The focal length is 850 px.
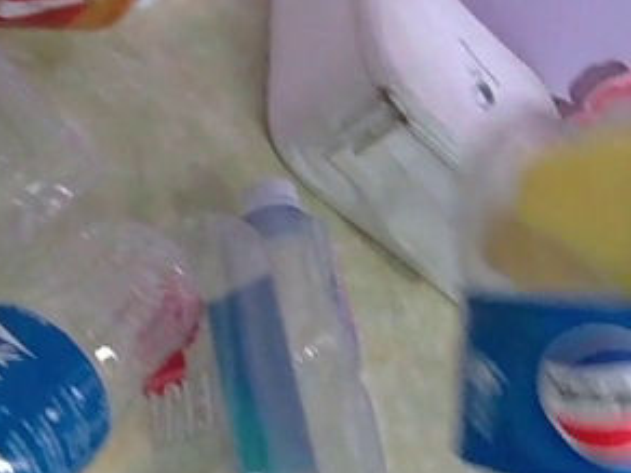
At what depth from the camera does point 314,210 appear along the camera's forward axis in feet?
1.78

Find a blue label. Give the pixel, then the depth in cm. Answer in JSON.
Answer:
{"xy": [601, 404], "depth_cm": 19.0}

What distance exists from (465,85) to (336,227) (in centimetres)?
13.4

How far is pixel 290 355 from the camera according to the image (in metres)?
0.37

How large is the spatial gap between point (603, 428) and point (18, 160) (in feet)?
0.64

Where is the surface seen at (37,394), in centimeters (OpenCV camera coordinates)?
(-8.0, 4.5, 23.8)

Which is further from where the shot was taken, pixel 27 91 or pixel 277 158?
pixel 277 158

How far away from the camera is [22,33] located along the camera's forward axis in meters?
0.40

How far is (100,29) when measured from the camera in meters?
0.41

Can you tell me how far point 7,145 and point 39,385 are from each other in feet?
0.29

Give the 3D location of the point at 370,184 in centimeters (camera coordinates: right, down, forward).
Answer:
(3.3, -3.3, 53.6)

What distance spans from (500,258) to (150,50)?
1.088ft

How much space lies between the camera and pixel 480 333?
207 millimetres

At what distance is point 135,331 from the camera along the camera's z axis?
0.943 ft

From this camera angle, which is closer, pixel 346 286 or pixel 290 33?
pixel 346 286

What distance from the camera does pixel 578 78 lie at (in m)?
0.74

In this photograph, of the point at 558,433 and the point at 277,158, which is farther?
the point at 277,158

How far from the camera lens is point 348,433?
1.239 feet
